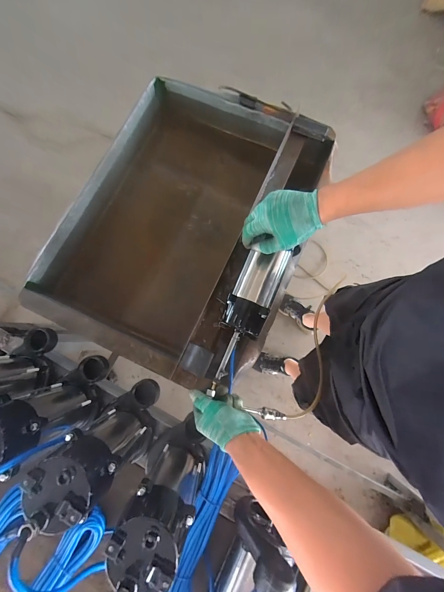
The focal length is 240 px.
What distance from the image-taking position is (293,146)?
2.109 ft

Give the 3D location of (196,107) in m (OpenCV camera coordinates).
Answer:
(-0.077, -0.573, 0.739)

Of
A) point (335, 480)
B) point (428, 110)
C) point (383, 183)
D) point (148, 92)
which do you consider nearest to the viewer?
point (383, 183)

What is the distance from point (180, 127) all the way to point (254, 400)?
1.235 metres

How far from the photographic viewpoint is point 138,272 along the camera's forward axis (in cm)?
79.8

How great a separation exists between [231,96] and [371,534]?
0.937 metres

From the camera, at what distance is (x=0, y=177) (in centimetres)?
143.3

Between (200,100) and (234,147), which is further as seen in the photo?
(234,147)

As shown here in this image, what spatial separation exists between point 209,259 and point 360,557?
2.221ft

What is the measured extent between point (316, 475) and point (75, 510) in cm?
126.8

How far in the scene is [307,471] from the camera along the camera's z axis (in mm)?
1184

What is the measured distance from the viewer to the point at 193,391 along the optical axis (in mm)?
465

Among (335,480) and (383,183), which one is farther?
(335,480)

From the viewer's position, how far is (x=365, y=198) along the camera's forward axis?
0.356 metres

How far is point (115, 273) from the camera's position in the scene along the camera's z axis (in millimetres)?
787

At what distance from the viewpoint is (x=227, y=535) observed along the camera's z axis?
1.583 ft

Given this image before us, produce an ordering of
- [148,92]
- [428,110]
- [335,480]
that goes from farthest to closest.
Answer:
1. [428,110]
2. [335,480]
3. [148,92]

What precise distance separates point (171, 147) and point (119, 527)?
0.948 m

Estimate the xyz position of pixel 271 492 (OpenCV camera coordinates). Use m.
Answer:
(0.067, 0.265, 0.328)

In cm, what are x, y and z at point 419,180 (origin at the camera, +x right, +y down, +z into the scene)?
(26.2, -15.3, 32.2)

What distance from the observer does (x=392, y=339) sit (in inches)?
12.48

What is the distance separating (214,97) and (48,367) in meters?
0.823
